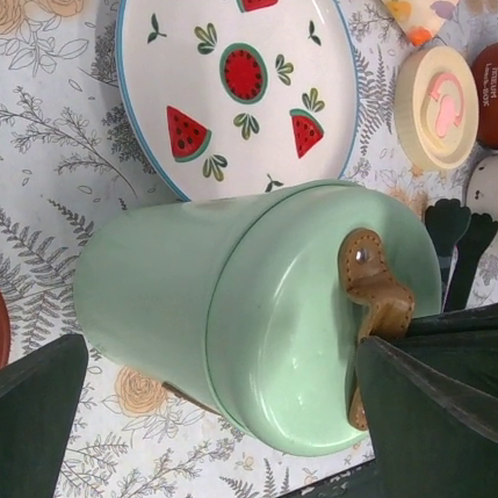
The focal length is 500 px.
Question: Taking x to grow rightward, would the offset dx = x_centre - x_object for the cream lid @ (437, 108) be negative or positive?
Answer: Negative.

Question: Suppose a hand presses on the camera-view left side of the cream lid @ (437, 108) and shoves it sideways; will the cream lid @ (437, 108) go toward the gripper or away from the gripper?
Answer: Away from the gripper.

